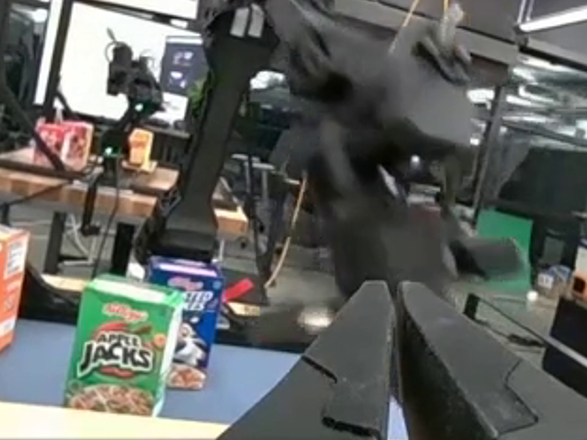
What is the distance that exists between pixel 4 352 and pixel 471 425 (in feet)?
2.12

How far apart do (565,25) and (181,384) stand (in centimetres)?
524.5

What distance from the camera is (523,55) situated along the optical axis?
5006 mm

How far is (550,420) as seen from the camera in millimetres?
60

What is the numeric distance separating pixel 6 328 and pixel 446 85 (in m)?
0.50

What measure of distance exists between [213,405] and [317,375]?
55.0 centimetres

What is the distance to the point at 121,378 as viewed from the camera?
50.2 centimetres

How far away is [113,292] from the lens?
497 millimetres

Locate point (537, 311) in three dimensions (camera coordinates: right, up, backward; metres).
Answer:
(1.896, -0.710, -4.644)

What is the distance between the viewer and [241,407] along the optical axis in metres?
0.60

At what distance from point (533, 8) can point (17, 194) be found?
4.52 metres

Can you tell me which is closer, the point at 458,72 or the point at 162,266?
the point at 458,72

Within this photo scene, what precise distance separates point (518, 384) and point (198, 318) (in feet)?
2.07

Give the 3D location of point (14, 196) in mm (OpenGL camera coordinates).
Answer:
(-750, 64, -1730)

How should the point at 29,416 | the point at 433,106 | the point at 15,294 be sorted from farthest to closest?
the point at 15,294 > the point at 29,416 > the point at 433,106

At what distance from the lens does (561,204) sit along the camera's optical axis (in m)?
5.18

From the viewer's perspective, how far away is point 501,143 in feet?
16.84

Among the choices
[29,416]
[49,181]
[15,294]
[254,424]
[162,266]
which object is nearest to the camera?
[254,424]

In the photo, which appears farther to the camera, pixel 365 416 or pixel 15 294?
pixel 15 294

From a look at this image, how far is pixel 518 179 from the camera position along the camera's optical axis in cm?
518.8

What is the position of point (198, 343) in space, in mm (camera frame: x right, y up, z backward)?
(-99, -131, -669)

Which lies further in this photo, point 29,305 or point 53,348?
point 29,305

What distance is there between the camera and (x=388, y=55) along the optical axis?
34.2 centimetres
